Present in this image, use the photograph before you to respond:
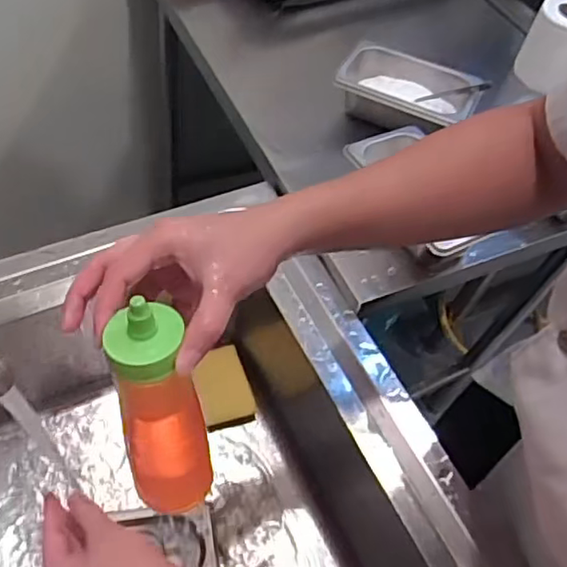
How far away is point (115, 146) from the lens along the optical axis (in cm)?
140.4

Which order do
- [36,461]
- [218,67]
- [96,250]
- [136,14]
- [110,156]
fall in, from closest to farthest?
[96,250], [36,461], [218,67], [136,14], [110,156]

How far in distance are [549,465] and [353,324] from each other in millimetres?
276

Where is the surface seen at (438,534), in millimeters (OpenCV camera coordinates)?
(135, 219, 575)

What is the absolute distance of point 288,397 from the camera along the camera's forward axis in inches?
33.03

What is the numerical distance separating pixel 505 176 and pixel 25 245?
138.5 cm

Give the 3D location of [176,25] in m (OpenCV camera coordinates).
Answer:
(-0.168, -0.405, 0.942)

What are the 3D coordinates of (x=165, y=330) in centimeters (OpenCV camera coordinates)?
(-7.2, 2.8, 37.6)

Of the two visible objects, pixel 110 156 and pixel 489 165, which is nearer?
pixel 489 165

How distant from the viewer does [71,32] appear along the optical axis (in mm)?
1143

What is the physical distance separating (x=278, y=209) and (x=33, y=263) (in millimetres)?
352

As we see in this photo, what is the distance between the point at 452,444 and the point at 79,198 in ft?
3.48

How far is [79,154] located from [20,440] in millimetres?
799

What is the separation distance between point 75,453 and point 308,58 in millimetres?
681

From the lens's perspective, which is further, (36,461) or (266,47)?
(266,47)

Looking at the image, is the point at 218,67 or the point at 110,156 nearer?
the point at 218,67

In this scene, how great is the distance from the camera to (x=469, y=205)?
0.45 meters

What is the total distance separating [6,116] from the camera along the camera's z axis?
1231 millimetres

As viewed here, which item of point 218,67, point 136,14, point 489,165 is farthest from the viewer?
point 136,14

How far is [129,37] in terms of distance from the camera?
122.1 cm

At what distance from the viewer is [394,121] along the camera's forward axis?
2.599ft

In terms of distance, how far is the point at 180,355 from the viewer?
369 millimetres

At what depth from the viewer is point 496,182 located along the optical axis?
0.44m
